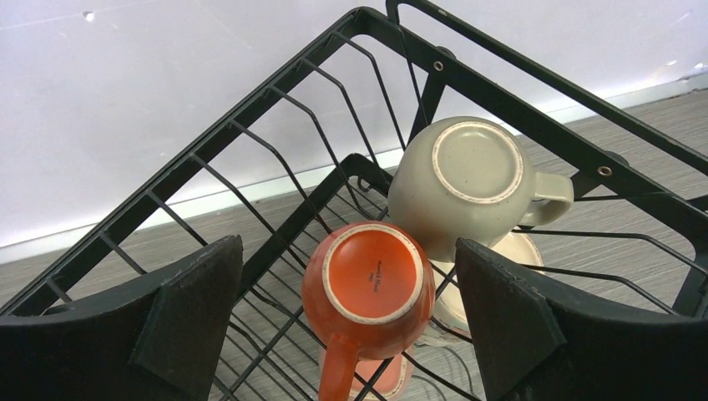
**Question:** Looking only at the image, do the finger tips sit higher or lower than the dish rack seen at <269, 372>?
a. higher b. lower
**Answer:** a

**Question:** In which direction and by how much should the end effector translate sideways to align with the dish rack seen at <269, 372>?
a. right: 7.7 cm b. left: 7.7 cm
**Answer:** b

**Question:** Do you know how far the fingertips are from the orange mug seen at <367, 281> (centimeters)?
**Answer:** 2.0 cm

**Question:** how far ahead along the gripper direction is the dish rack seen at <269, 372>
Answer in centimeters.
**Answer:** 1.3 cm

